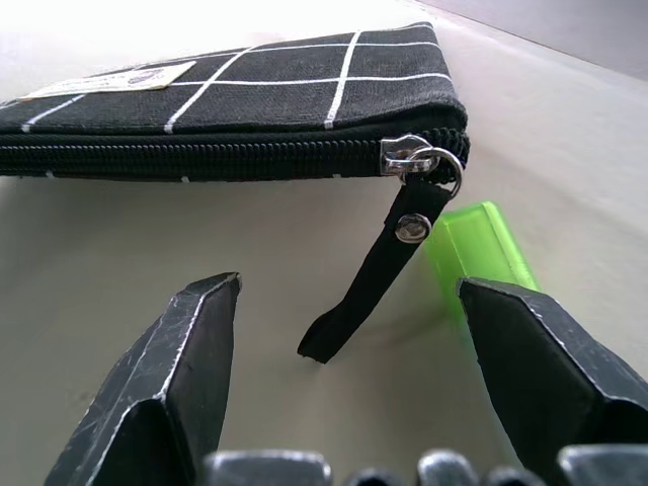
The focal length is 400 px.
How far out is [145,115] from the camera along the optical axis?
0.111 metres

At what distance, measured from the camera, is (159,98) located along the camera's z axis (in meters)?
0.124

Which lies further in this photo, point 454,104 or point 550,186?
point 550,186

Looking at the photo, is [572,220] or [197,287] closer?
[197,287]

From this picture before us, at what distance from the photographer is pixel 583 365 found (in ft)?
0.201

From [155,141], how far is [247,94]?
0.032m

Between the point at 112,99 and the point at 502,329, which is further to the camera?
the point at 112,99

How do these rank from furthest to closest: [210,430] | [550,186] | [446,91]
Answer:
[550,186] > [446,91] > [210,430]

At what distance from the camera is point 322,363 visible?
117 mm

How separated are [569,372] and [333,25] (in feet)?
0.680

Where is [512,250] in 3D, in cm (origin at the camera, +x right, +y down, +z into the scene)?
(6.1, 0.2, 12.5)

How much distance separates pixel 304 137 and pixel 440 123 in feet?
0.100

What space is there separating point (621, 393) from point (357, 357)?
0.069 meters

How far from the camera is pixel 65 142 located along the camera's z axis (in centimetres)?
10.9

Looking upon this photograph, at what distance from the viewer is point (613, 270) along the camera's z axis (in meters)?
0.122

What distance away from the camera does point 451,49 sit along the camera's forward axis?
0.189 m

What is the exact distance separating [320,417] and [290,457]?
63mm

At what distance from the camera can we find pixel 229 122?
0.324 feet

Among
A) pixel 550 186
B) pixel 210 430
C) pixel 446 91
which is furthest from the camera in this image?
pixel 550 186

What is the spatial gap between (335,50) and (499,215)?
0.276ft

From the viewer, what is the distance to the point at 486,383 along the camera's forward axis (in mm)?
86

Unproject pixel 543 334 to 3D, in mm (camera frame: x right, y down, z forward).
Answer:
(38, 16, 68)

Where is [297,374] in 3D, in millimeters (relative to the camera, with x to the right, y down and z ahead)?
(-7, 39, 117)
